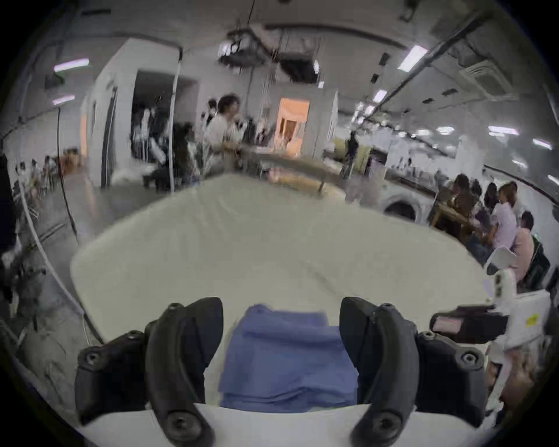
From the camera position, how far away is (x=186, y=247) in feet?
1.33

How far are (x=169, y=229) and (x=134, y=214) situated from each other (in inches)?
8.30

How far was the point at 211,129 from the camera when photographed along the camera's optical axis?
1271 millimetres

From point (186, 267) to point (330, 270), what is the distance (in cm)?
36.8

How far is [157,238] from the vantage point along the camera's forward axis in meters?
0.41

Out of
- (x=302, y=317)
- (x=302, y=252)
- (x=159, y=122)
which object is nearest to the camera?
(x=302, y=317)

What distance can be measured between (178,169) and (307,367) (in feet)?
9.18

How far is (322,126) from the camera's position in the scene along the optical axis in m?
5.12

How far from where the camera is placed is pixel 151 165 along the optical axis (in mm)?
2124

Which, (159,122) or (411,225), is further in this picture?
(159,122)

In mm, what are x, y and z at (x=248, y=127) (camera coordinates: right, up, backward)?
(-542, 1663, -2504)

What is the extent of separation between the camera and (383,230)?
2.405 ft

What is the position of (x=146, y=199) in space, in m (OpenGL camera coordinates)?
(-1.940, 0.365, -1.895)

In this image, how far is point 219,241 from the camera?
17.78 inches

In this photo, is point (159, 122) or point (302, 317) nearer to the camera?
point (302, 317)

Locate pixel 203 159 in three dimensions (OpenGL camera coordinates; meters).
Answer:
(-0.771, 0.652, -1.488)

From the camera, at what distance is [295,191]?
1001mm

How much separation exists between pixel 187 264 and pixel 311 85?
6.58 m

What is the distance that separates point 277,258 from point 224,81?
5738 millimetres

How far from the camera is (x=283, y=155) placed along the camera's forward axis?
1151mm

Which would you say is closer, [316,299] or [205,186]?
[316,299]

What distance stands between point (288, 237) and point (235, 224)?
180mm

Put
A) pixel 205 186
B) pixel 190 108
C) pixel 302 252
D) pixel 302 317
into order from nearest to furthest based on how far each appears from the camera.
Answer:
pixel 302 317, pixel 302 252, pixel 205 186, pixel 190 108
